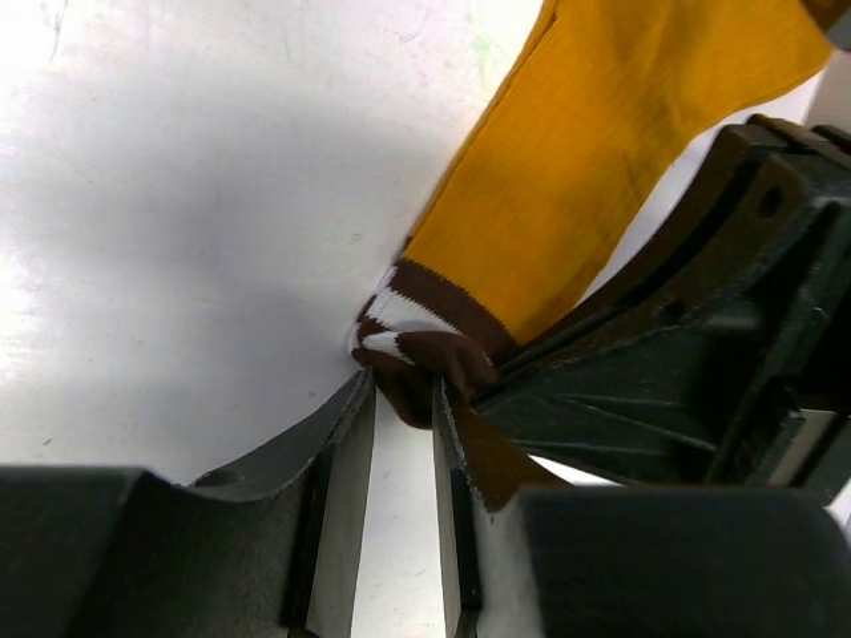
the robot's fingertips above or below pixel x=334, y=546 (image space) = above
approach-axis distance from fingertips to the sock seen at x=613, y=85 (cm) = 10.1
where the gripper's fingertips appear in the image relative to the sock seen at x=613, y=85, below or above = below
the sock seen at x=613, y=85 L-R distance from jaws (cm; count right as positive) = 7.2
